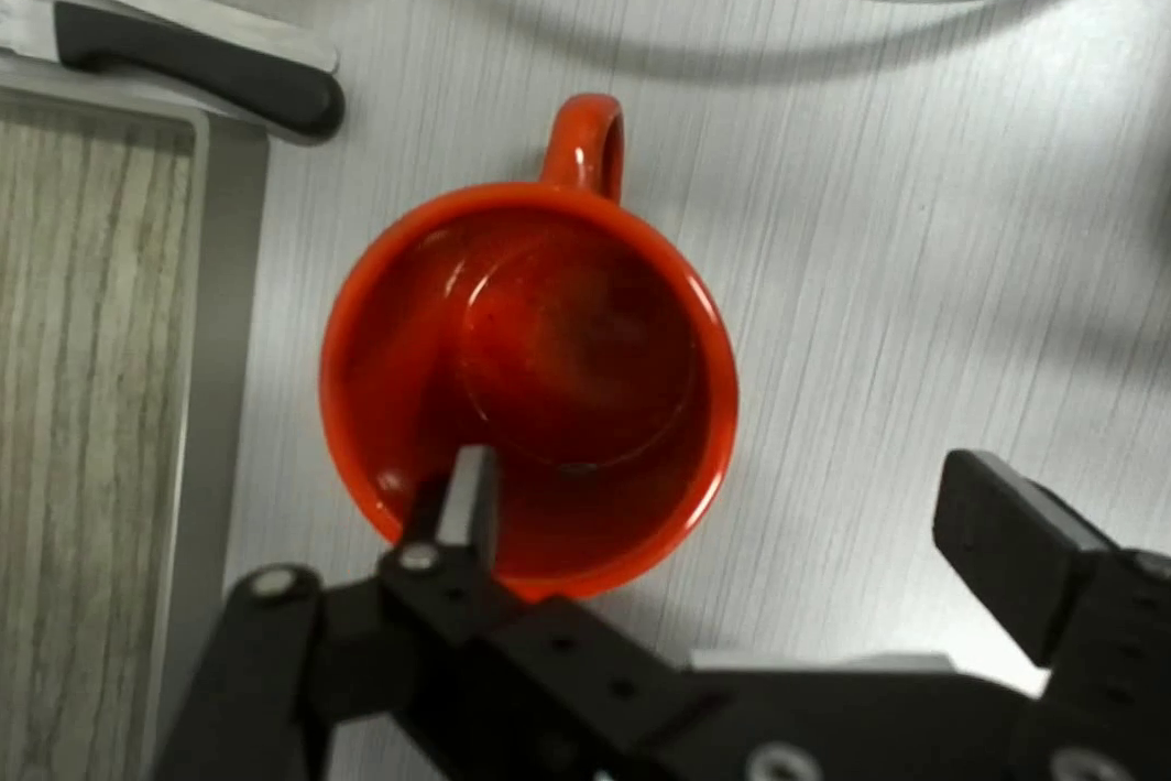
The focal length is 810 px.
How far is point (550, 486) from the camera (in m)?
0.23
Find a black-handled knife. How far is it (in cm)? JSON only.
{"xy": [198, 71], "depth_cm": 25.1}
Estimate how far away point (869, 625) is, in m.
0.24
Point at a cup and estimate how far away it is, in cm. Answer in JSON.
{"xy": [538, 351], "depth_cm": 23.3}
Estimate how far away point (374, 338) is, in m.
0.19
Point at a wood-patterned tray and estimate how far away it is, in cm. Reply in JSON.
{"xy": [226, 320], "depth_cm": 26.1}
